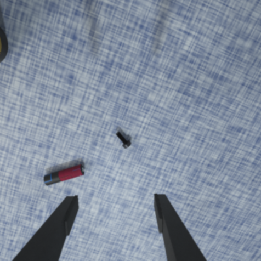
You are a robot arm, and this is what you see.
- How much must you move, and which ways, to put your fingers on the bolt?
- right 0.3 centimetres, up 0.8 centimetres, forward 12.3 centimetres
